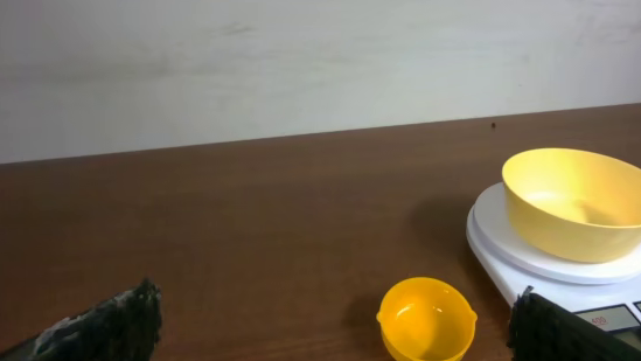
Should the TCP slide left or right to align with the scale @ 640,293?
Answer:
right
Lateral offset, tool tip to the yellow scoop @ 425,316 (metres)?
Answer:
0.063 metres right
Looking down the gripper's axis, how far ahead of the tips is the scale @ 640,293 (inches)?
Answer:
approx. 5.7 inches
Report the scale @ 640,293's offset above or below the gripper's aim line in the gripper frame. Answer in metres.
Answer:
0.131 metres down
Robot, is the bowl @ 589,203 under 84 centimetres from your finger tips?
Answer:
yes
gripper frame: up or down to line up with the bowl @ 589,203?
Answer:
down
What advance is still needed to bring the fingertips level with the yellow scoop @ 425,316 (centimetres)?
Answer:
approx. 13.5 centimetres
